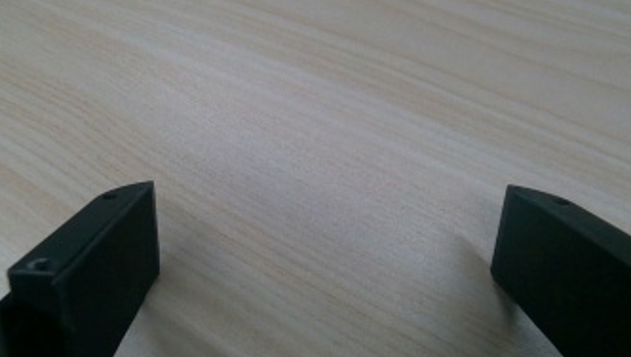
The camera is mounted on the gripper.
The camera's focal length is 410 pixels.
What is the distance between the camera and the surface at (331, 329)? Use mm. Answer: It's about 98 mm away.
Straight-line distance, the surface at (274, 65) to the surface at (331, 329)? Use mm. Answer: Straight line: 82 mm.
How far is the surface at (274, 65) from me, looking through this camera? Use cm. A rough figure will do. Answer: Its depth is about 13 cm.
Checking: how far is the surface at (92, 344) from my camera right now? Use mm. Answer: 62 mm.
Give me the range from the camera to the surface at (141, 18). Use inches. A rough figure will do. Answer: That's 5 in.
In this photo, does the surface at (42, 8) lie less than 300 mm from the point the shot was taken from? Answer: yes
